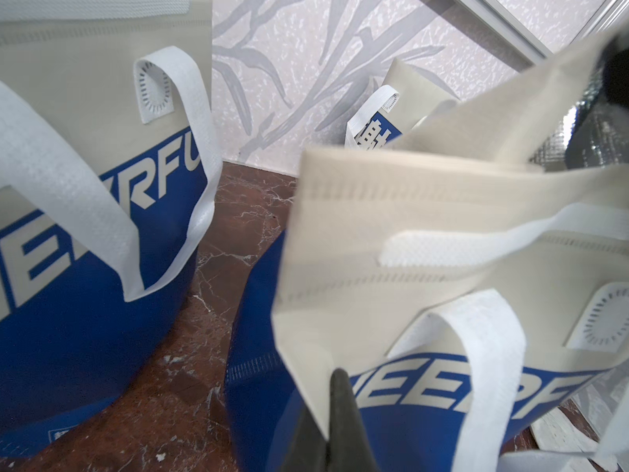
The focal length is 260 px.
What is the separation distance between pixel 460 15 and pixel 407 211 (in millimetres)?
605

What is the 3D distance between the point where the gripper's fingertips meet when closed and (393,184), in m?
0.072

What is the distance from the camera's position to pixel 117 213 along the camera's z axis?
4.72 inches

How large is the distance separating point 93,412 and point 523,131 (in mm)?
295

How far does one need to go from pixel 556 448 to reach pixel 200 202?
54.3 centimetres

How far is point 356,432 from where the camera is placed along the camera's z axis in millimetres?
66

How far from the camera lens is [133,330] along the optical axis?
20.0 centimetres

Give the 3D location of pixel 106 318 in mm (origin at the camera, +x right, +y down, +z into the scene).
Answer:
(-126, 47, 168)

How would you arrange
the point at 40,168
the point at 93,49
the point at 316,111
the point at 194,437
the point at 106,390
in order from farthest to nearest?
the point at 316,111, the point at 194,437, the point at 106,390, the point at 93,49, the point at 40,168

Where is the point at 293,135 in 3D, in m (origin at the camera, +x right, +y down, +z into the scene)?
(-0.043, -0.195, 0.551)

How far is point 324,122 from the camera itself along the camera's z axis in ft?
1.805

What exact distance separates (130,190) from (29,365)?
0.091 metres

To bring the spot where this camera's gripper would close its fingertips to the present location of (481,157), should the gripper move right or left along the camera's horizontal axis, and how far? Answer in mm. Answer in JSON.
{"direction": "right", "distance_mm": 35}

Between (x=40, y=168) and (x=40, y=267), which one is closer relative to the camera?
(x=40, y=168)

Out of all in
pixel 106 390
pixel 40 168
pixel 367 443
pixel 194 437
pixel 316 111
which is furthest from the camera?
pixel 316 111

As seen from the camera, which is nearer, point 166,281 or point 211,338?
point 166,281

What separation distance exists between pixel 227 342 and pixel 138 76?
0.785 ft

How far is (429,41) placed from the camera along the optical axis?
0.490m

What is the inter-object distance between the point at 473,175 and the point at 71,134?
0.505 ft

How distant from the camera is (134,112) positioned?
0.472 ft

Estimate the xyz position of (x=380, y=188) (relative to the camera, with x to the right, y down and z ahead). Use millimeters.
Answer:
(15, -10, 58)

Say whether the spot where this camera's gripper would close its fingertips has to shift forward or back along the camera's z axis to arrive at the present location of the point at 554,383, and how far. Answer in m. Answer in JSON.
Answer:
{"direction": "forward", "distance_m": 0.018}

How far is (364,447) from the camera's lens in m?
0.062

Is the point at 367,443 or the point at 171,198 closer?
the point at 367,443

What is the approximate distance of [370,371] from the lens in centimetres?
10.3

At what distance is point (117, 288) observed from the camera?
0.169 meters

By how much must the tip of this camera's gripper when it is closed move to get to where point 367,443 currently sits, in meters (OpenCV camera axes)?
(0.007, -0.003, -0.032)
